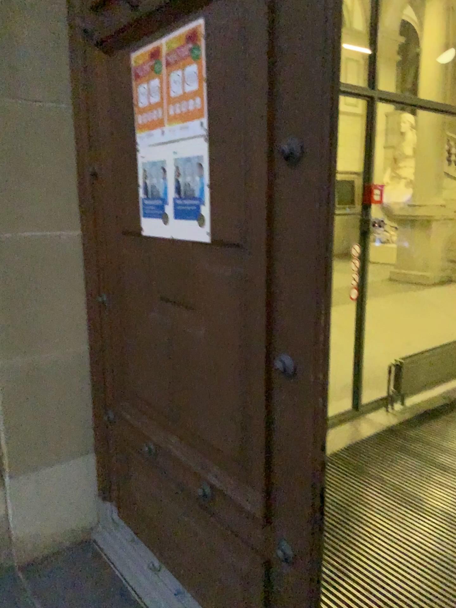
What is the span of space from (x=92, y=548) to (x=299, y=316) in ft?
5.76

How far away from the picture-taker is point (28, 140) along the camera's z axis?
1979mm

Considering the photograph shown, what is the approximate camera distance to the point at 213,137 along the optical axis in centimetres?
140

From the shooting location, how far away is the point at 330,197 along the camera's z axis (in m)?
1.08

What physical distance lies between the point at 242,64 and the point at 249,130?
16cm

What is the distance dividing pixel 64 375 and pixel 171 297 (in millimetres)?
815

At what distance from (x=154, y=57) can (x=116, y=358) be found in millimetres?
1161

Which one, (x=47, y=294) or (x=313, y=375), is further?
(x=47, y=294)

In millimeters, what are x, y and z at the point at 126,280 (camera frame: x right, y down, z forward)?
(-392, -66, 1959)

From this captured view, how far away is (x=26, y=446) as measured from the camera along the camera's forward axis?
2168 mm

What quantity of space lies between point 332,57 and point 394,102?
2.89m

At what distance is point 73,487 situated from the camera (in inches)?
91.9

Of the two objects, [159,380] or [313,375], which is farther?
[159,380]

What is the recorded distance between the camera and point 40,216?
2057 mm

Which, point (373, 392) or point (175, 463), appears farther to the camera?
point (373, 392)

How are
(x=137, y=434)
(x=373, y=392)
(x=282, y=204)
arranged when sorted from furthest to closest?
1. (x=373, y=392)
2. (x=137, y=434)
3. (x=282, y=204)

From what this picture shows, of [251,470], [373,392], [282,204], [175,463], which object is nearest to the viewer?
[282,204]

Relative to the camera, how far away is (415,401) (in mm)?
3967

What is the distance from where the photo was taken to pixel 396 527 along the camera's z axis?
2.53 meters

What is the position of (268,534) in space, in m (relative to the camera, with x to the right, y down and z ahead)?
(0.12, 0.67, 1.43)

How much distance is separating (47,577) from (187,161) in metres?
1.84

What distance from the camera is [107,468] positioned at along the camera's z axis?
2.32 m

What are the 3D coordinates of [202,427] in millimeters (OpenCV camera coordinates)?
(-82, 425, 1650)
